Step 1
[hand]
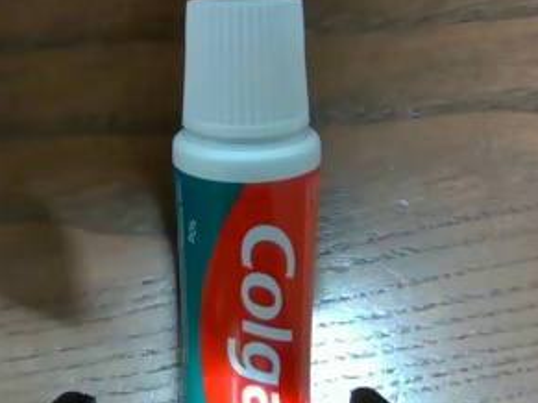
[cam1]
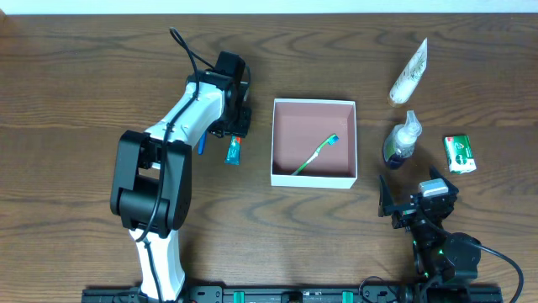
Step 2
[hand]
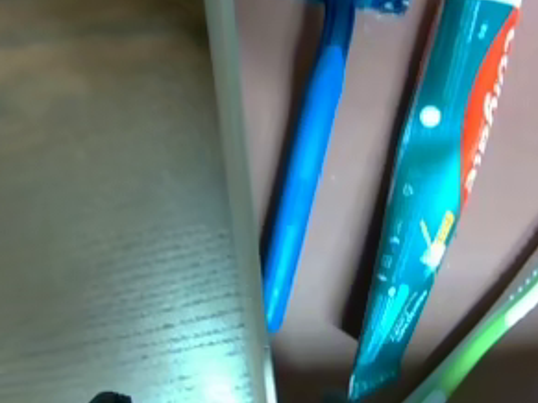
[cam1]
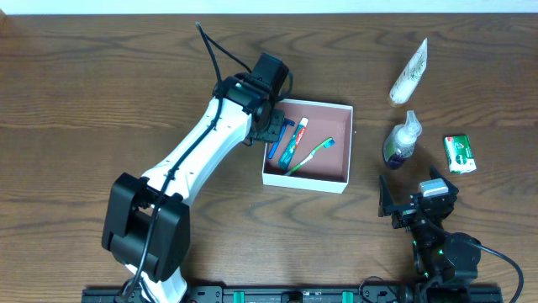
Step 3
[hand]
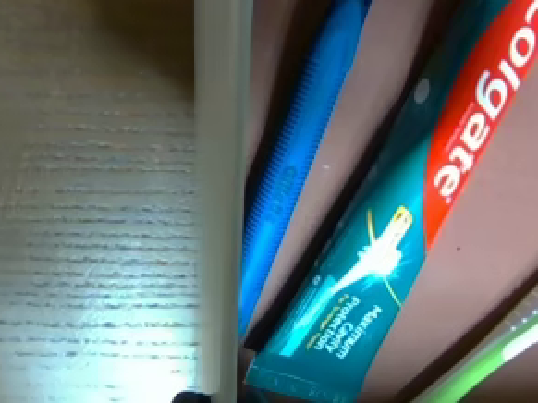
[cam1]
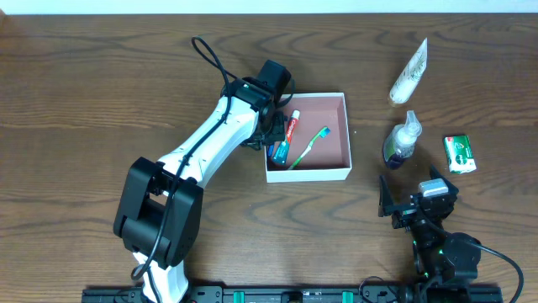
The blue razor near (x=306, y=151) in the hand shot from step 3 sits 14.9 centimetres from the camera.
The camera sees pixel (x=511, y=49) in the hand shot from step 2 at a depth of 19.7 centimetres.
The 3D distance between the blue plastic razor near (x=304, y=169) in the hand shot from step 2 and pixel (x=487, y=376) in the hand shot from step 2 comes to 10.2 centimetres.
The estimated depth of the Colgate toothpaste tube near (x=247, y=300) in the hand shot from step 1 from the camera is 8.7 centimetres.
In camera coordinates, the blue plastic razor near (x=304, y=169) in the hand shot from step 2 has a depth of 18.8 centimetres.
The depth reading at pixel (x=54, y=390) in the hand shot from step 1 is 11.2 centimetres.
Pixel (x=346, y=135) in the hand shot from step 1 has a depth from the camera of 10.3 centimetres.
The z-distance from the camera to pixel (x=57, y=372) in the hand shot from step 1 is 11.1 centimetres.
